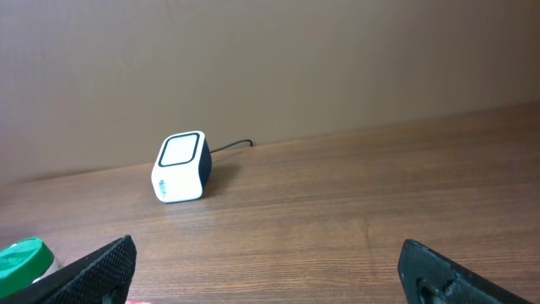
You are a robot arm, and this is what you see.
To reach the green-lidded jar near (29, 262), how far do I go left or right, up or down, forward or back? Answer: Looks like 25.5 centimeters to the left, 15.6 centimeters down and 14.0 centimeters forward.
